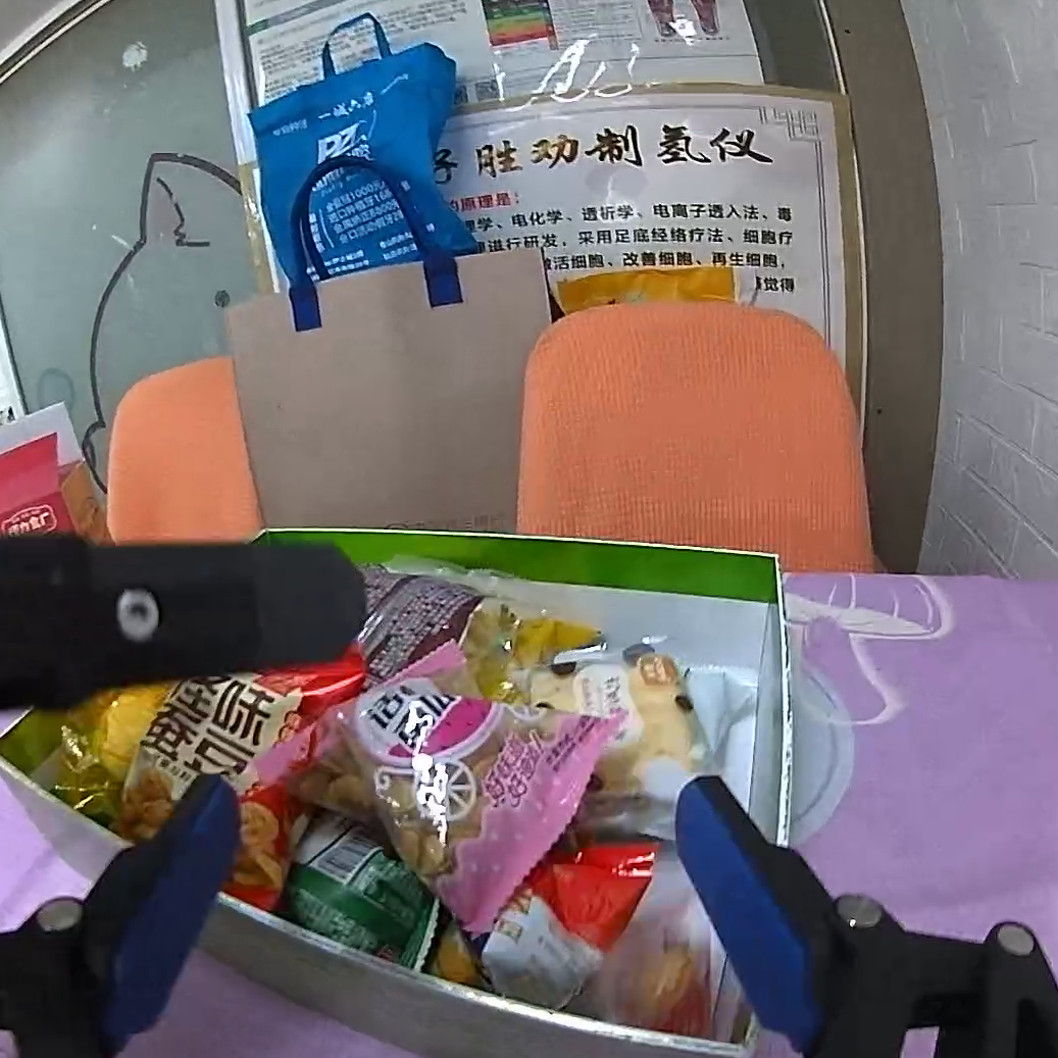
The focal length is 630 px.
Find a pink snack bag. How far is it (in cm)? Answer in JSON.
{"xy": [472, 787], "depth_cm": 14.4}
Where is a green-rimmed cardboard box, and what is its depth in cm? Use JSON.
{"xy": [705, 603], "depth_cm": 25.0}
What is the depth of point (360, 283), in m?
0.629
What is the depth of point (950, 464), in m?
0.669
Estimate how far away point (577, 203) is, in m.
0.705
